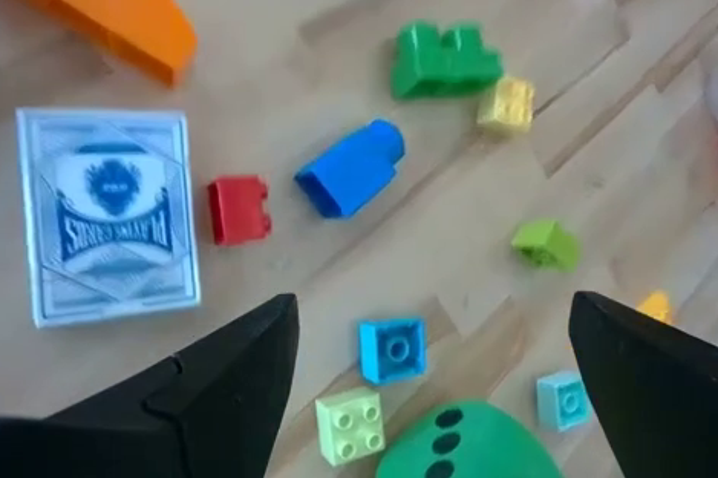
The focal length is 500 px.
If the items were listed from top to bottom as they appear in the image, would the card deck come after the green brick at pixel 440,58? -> yes
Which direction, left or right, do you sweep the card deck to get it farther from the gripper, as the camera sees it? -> left
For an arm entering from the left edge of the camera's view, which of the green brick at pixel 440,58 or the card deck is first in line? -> the card deck
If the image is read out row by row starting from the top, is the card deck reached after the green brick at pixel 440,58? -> yes
